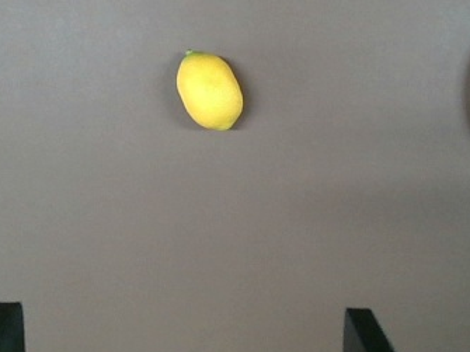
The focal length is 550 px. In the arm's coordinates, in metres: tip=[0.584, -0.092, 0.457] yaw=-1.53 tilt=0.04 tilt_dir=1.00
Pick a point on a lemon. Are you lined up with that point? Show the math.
Lemon: at (209, 91)
Spot straight below the gripper: (224, 157)
Gap right in the image: about -0.012 m
Gap up in the image: about 0.075 m
Image right, in the arm's axes = (cos(yaw), sin(yaw)) = (cos(-1.53), sin(-1.53)) = (0.041, -0.999)
Image up, in the arm's axes = (-sin(yaw), cos(yaw)) = (0.999, 0.041)
Move = gap right * image right + gap up * image up = -0.012 * (0.041, -0.999) + 0.075 * (0.999, 0.041) = (0.074, 0.015) m
Target = tip + move = (0.584, -0.092) + (0.074, 0.015) = (0.658, -0.077) m
Distance to move = sqrt(0.074^2 + 0.015^2) = 0.076 m
Lined up (within 0.02 m)? 0.076 >= 0.02, so no
